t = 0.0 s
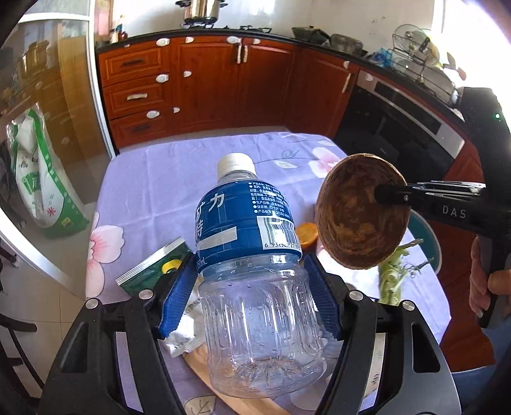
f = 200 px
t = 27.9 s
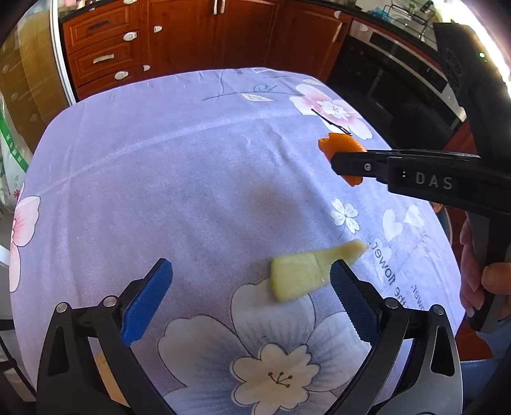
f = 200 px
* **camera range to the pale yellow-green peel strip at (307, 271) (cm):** 13.9
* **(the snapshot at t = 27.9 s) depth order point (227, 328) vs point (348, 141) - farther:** point (348, 141)
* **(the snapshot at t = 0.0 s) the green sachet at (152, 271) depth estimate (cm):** 20.9
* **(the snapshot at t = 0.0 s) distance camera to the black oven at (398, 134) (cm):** 60.5
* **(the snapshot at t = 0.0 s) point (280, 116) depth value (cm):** 134.9
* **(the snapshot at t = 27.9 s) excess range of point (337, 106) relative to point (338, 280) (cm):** 20.8
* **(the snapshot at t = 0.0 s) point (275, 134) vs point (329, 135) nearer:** point (275, 134)
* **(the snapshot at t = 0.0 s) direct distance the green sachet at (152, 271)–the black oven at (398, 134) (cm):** 92.8
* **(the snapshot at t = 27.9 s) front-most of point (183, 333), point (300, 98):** point (183, 333)
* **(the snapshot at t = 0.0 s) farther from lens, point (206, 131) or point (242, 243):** point (206, 131)
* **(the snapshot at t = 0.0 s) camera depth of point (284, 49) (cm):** 93.4
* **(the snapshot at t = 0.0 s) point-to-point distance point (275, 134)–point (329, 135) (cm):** 69.7
